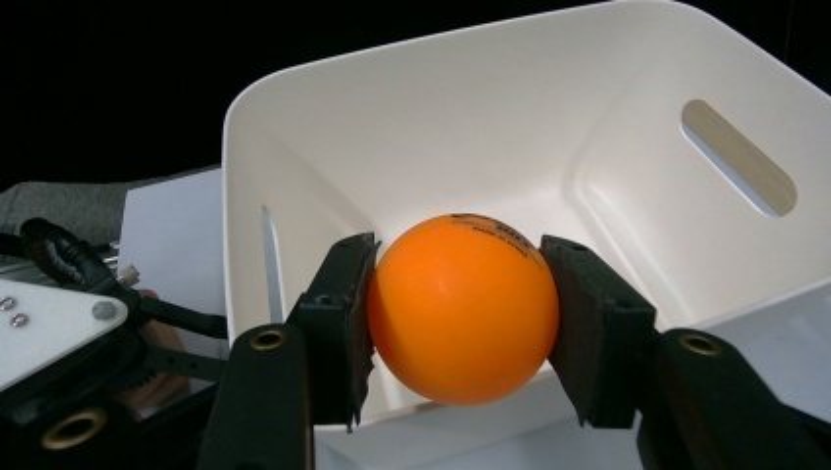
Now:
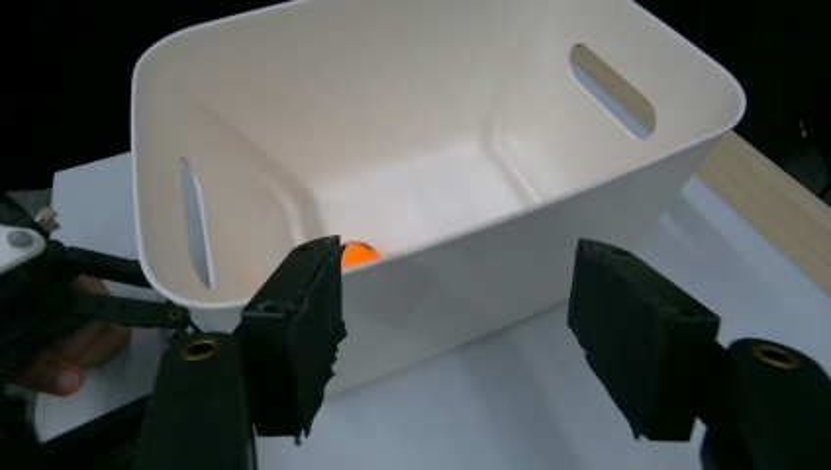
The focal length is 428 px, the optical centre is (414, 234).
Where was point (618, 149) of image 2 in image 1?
[734, 220]
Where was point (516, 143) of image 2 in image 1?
[601, 193]
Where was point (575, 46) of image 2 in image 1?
[690, 101]
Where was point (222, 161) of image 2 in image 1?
[298, 202]
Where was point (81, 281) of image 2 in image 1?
[153, 327]
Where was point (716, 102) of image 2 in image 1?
out of view
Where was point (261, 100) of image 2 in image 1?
[343, 141]
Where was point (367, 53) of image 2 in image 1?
[457, 96]
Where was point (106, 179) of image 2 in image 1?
[176, 199]
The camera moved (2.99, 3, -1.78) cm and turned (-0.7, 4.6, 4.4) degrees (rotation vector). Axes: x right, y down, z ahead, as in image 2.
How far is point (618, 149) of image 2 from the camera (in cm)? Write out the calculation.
Match in image 1: (734, 220)
Lens distortion: small
Without the rotation = (734, 220) rotated by (0.7, -4.6, -4.4) degrees = (682, 194)
Shift in x = 682 − 618 = 64 px
Pixels from centre = 682 − 414 = 268 px
Depth = (focal length × move right − pixels from centre × move ahead) ÷ shift = (428 × 2.99 − 268 × (-1.78)) ÷ 64 = (1279.72 − (-477.04)) ÷ 64 = 1756.76 ÷ 64 = 27.4 cm
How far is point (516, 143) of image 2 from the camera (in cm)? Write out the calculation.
Match in image 1: (601, 193)
Lens distortion: small
Without the rotation = (601, 193) rotated by (0.7, -4.6, -4.4) degrees = (558, 177)
Shift in x = 558 − 516 = 42 px
Pixels from centre = 558 − 414 = 144 px
Depth = (focal length × move right − pixels from centre × move ahead) ÷ shift = (428 × 2.99 − 144 × (-1.78)) ÷ 42 = (1279.72 − (-256.32)) ÷ 42 = 1536.04 ÷ 42 = 36.6 cm
